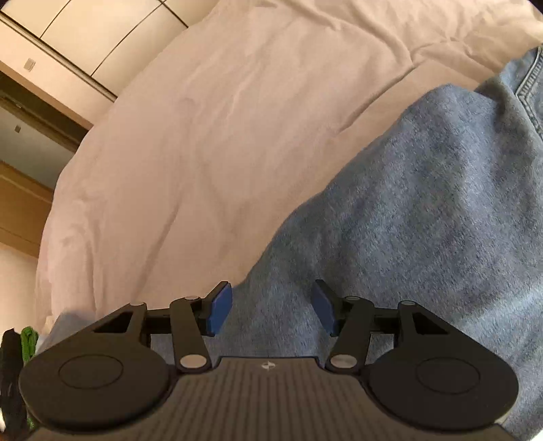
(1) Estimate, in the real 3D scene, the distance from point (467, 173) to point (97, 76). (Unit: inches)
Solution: 76.0 inches
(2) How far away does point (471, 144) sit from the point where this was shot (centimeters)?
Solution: 11.6 centimeters
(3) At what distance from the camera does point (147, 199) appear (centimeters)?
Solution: 34.9 centimeters
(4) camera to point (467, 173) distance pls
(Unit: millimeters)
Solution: 110 millimeters
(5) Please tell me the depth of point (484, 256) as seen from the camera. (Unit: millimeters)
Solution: 100 millimeters
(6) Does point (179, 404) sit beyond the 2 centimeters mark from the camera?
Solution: Yes
